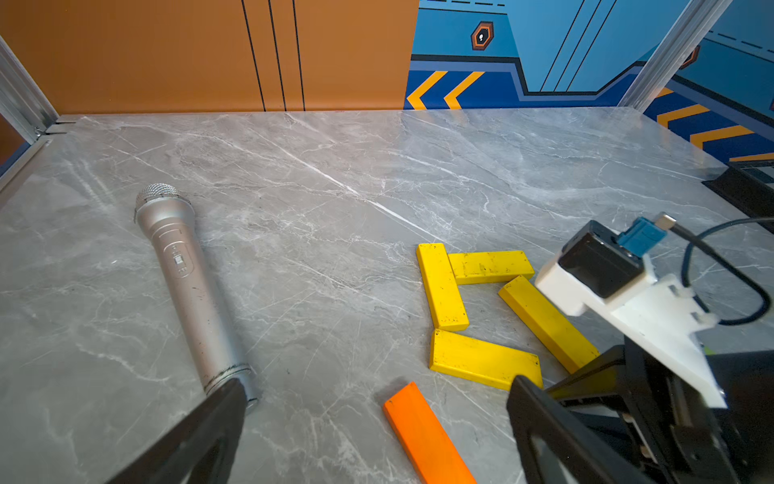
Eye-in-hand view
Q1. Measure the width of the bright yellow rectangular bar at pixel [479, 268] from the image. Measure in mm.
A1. About 32 mm.

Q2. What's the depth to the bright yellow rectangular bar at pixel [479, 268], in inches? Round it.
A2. I'd estimate 11 in.

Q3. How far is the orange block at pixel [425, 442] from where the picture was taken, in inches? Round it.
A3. Depth: 8 in.

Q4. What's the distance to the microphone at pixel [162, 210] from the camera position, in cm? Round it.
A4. It's roughly 26 cm from the lens.

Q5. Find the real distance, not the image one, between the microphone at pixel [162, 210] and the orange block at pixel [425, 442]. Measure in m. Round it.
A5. Roughly 0.30 m in a straight line.

